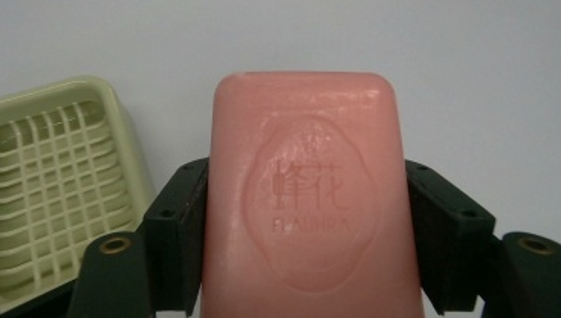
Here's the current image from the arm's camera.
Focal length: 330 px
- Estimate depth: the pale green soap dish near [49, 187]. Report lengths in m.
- 0.172 m
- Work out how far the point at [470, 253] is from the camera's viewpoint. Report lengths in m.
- 0.070 m
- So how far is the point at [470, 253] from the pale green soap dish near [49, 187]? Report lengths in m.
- 0.192 m
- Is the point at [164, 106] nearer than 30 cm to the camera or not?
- Yep
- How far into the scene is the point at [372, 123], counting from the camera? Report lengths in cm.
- 8.5 cm
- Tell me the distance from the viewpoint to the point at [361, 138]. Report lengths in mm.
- 83 mm
